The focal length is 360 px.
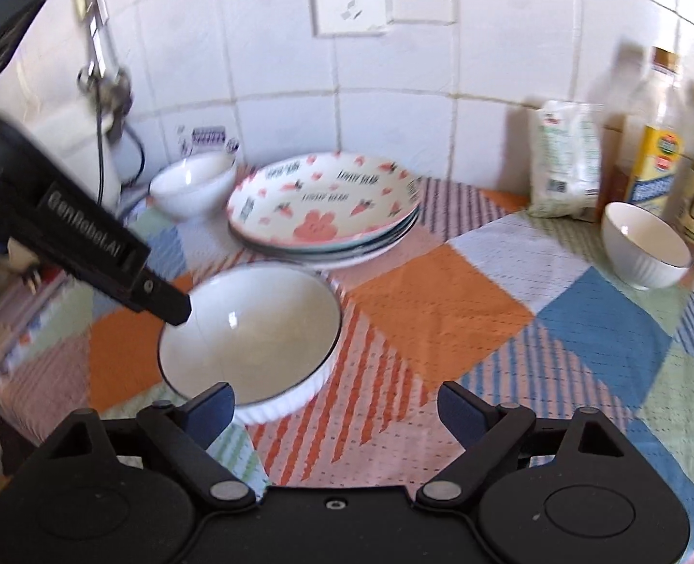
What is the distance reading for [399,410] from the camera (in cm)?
22.7

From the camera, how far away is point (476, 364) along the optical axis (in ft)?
0.819

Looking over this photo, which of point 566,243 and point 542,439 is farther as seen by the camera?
point 566,243

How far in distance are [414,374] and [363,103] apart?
0.348m

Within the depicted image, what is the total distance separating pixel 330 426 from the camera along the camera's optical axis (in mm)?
220

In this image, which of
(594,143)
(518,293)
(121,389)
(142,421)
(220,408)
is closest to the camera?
(142,421)

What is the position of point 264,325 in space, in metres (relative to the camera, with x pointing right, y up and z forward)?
(-0.058, -0.031, 0.250)

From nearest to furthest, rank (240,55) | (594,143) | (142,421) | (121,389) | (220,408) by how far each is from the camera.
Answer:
1. (142,421)
2. (220,408)
3. (121,389)
4. (594,143)
5. (240,55)

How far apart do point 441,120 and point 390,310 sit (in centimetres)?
27.4

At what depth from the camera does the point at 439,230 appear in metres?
0.379

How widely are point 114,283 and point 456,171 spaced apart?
442mm

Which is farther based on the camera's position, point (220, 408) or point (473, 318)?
point (473, 318)

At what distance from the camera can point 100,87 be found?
1.209 ft

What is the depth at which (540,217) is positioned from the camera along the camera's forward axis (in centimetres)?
40.3

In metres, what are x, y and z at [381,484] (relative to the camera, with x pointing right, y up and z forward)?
(0.021, -0.119, 0.188)

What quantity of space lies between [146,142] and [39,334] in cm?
38.3

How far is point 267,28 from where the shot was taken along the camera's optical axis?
37.5cm

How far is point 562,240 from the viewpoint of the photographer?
364mm

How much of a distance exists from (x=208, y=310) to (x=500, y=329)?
227 millimetres

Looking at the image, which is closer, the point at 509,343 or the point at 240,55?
the point at 509,343

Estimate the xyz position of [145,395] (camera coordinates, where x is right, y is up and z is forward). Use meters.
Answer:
(-0.158, -0.087, 0.241)

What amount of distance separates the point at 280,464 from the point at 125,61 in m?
0.616

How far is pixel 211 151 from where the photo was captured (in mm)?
519
